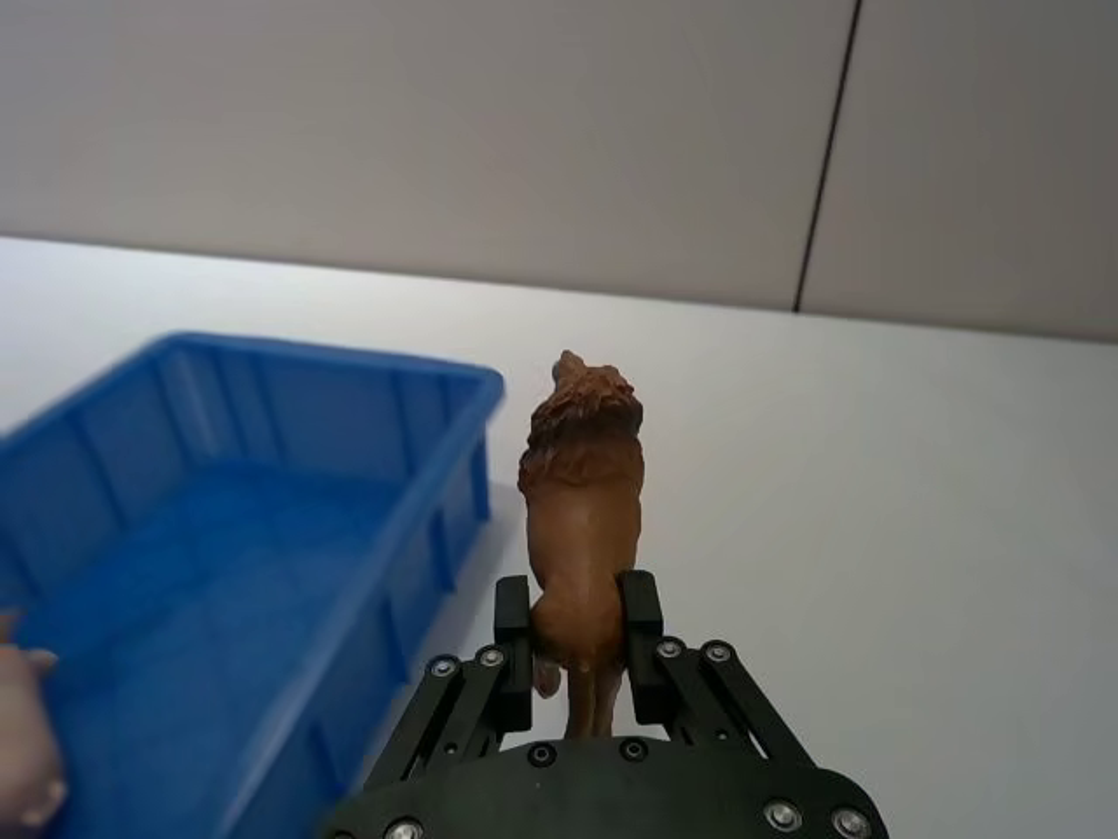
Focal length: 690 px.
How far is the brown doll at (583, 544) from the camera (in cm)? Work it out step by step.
Physical size ≈ 2.7 cm
Edges: (528, 544), (636, 544)
Size in the image = 636 − 528 = 108 px
Depth = focal length × physical size ÷ size in the image = 690 × 2.7 ÷ 108 = 17.3 cm
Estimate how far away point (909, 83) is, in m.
0.438
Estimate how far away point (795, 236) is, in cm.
50.8
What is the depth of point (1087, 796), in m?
0.224
